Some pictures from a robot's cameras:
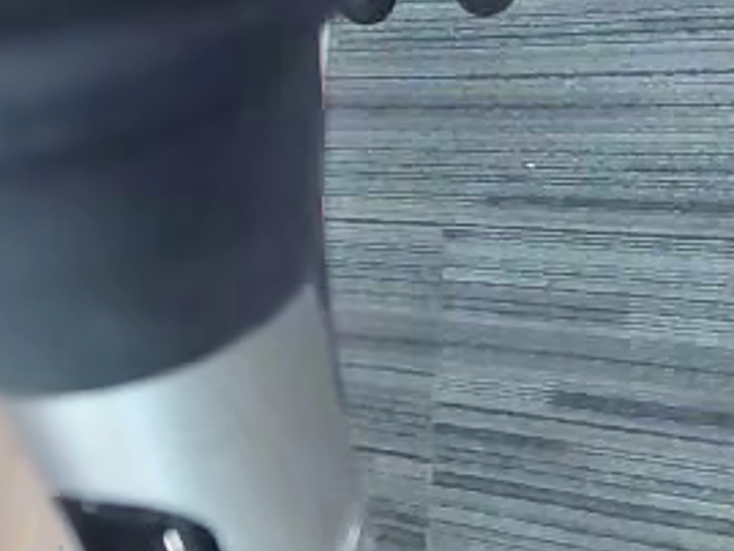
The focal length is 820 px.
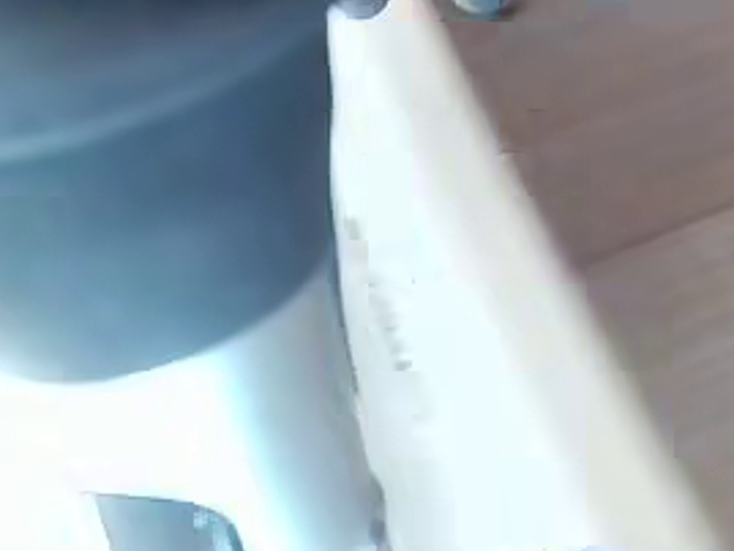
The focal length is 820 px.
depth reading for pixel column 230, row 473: 10.5 cm
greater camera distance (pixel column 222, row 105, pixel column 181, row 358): pixel column 181, row 358
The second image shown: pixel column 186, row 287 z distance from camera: 7.8 cm
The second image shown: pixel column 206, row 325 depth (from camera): 8.6 cm
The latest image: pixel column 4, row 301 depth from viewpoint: 7.6 cm
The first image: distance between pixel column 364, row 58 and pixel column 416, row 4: 6.2 cm
